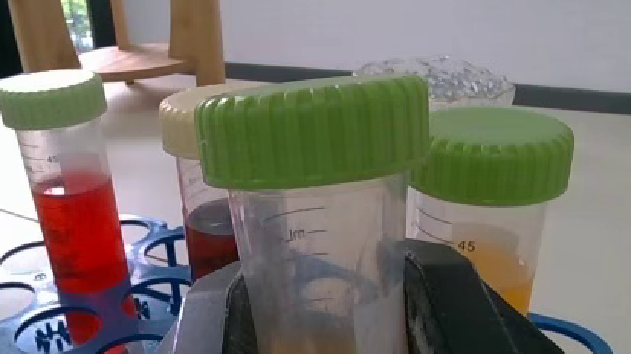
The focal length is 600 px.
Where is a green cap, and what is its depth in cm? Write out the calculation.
Position in the image: (45, 101)
Edges: (0, 107), (103, 92)
Size in pixels = sqrt((103 - 0)^2 + (107 - 92)^2) = 104 px
True size ≈ 3.2 cm
Distance from the camera = focal length * true size / size in pixels = 600 * 3.2 / 104 = 18.5 cm
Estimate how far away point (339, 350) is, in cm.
8.6
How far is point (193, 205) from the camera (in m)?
0.18
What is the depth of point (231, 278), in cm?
9.4
